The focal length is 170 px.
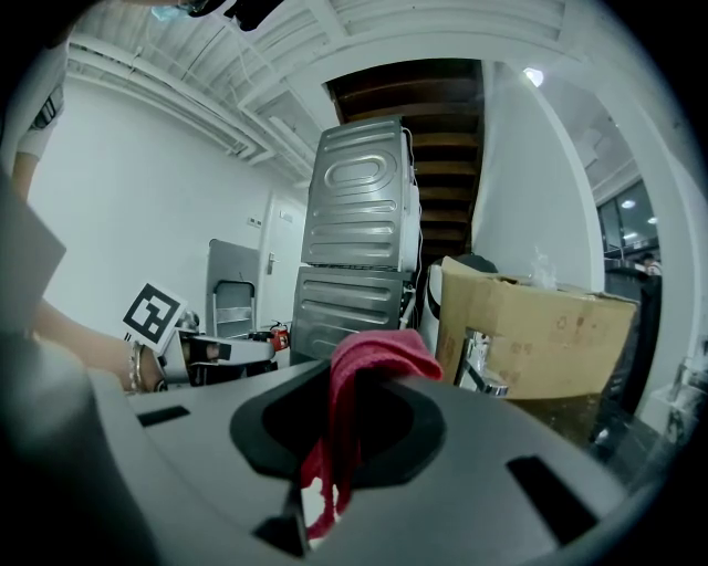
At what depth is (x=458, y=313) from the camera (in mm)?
432

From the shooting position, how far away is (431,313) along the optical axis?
1.141 meters

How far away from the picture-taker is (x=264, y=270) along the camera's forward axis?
2.249 m

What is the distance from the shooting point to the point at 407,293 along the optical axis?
2.115 feet

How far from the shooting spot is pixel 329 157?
0.768 meters

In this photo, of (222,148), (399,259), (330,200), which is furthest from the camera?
(222,148)

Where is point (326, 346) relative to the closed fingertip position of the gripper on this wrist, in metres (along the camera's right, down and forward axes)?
(-0.076, 0.236, 0.617)

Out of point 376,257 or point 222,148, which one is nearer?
point 376,257

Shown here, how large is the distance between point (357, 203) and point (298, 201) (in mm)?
2396

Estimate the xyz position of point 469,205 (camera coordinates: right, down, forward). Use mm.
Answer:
(1346, -842, 1474)

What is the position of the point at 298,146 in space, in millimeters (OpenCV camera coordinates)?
(-538, -1555, 1561)

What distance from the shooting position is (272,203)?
7.274ft

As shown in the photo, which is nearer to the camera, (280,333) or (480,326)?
(480,326)

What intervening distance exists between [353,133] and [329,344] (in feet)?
3.542

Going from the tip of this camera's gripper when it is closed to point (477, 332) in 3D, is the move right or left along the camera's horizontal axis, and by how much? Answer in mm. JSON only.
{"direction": "right", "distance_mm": 251}

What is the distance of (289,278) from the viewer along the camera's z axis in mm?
2679

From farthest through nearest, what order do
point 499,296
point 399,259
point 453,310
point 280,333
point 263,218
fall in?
point 263,218
point 280,333
point 399,259
point 453,310
point 499,296

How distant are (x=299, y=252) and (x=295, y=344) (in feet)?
7.478

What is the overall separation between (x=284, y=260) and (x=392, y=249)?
88.93 inches

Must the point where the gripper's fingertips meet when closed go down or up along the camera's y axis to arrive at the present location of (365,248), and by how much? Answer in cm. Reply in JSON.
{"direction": "up", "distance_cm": 19.3}

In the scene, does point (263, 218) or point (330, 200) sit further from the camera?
point (263, 218)

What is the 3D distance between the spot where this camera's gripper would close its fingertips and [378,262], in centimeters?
57.1

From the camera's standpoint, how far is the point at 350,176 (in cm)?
71.4

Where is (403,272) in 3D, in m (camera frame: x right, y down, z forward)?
(0.219, -0.038, 0.613)

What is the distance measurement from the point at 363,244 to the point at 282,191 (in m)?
2.342

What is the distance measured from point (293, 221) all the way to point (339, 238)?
7.392ft

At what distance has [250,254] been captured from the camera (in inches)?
71.79
